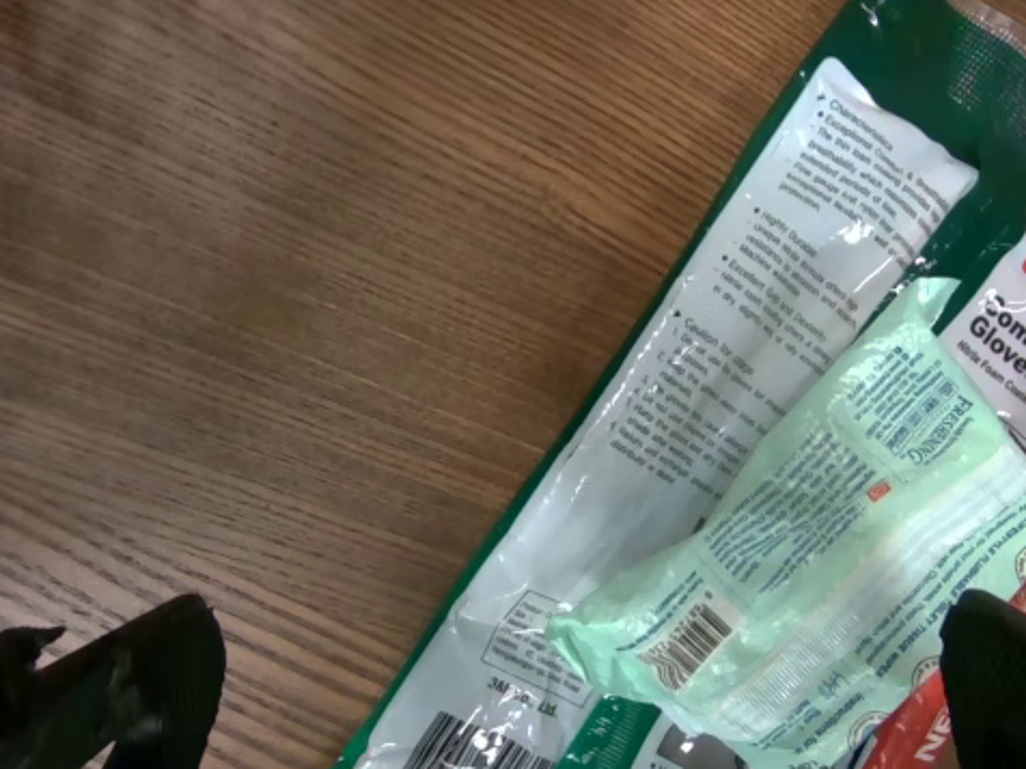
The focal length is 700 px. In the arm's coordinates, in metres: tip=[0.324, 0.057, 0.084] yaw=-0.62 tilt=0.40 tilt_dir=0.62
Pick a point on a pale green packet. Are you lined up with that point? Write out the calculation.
Pale green packet: at (764, 630)
Where the gripper would land: (534, 485)
Offset right in the picture: about 0.052 m
Offset up in the picture: about -0.028 m
Picture right, in the arm's axes = (cos(yaw), sin(yaw)) = (cos(-0.62), sin(-0.62)) = (0.814, -0.581)
Picture up, in the arm's axes = (-sin(yaw), cos(yaw)) = (0.581, 0.814)
Move = offset right * picture right + offset up * picture up = 0.052 * (0.814, -0.581) + (-0.028) * (0.581, 0.814) = (0.026, -0.053) m
Goal = tip + move = (0.324, 0.057) + (0.026, -0.053) = (0.350, 0.004) m
Length of the move = sqrt(0.026^2 + (-0.053)^2) = 0.059 m
Lined up (within 0.02 m)? 0.059 >= 0.02, so no
